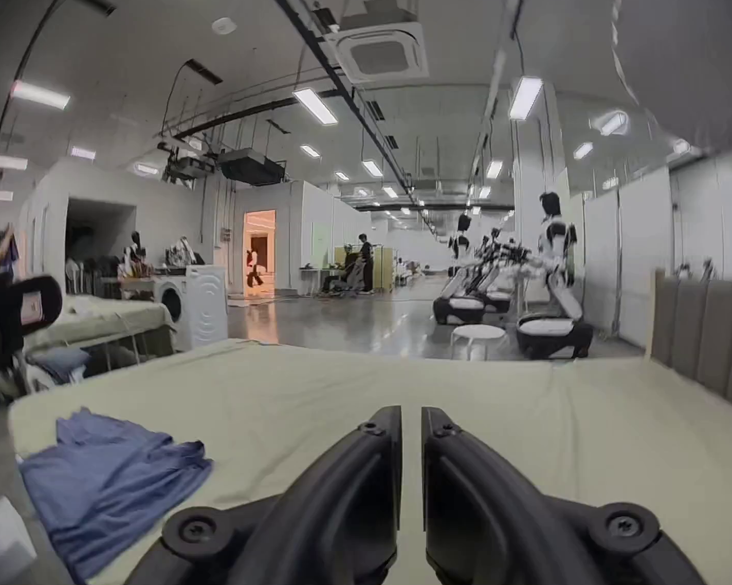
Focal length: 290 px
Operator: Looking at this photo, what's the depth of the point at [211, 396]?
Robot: From the viewpoint of this photo, the point at [211, 396] is 728 millimetres away.
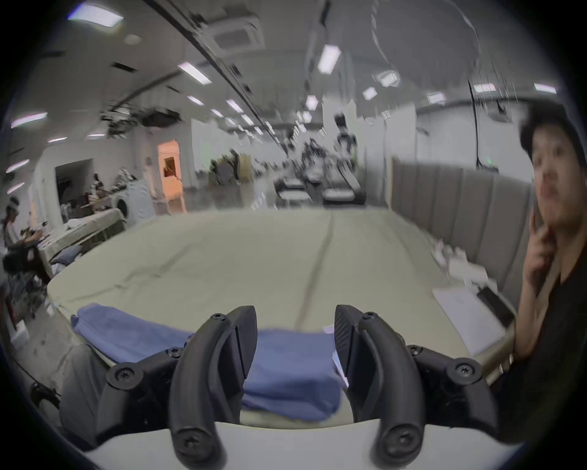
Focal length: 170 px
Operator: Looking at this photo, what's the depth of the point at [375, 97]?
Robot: From the viewpoint of this photo, the point at [375, 97] is 6258 millimetres away.
